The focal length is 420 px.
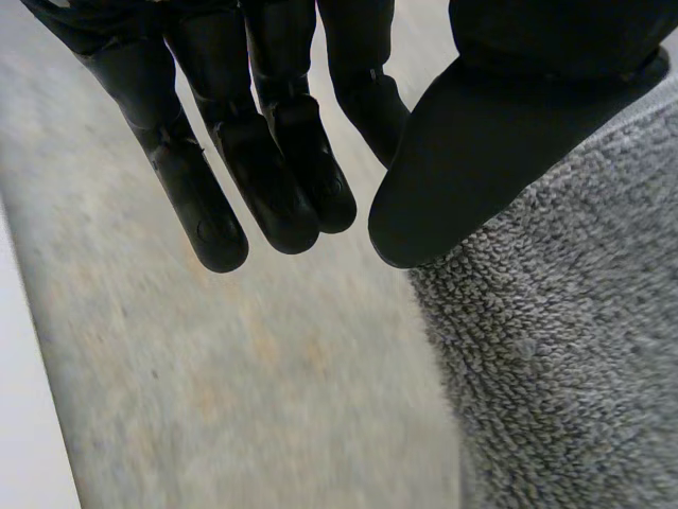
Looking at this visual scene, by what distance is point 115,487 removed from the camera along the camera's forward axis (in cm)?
49.9

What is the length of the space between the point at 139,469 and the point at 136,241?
29.4 centimetres

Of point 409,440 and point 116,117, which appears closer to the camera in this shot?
point 409,440

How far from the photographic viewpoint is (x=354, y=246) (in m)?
0.566

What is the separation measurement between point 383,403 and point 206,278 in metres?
0.284

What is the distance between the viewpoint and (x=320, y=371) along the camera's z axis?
52.7 cm

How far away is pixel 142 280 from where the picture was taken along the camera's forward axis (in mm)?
564

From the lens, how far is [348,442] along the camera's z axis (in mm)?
506

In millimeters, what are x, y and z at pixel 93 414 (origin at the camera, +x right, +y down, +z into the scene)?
(-310, 202, 522)

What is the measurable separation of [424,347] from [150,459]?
36.8 centimetres

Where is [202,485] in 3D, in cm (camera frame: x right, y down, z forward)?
(-16.5, 27.9, 49.7)

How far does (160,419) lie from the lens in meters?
0.518

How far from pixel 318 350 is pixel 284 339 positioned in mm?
46

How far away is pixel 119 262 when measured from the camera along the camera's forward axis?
571 mm

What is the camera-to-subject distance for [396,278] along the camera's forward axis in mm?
554

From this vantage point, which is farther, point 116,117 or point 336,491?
point 116,117

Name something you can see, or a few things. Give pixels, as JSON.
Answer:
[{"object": "towel", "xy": [562, 371]}]
